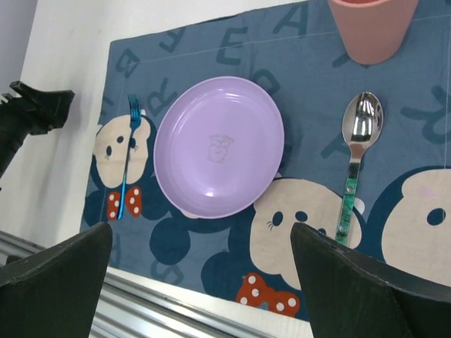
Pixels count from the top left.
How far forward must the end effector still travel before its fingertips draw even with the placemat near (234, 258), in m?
About 0.106 metres.
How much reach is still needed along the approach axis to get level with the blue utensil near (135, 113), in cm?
Close to 35.6 centimetres.
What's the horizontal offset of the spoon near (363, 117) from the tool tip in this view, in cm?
Approximately 17.5 centimetres right.
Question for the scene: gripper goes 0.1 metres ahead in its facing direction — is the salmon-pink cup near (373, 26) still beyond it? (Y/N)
Y
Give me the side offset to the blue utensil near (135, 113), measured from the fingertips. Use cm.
For the blue utensil near (135, 113): 12.2 centimetres left.
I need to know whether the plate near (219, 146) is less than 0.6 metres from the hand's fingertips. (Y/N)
Y
